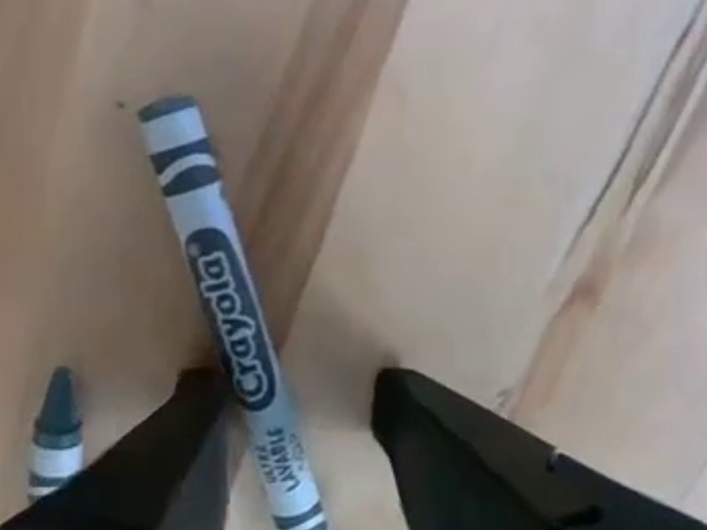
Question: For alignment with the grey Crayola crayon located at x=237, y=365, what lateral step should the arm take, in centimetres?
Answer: left by 1.4 centimetres

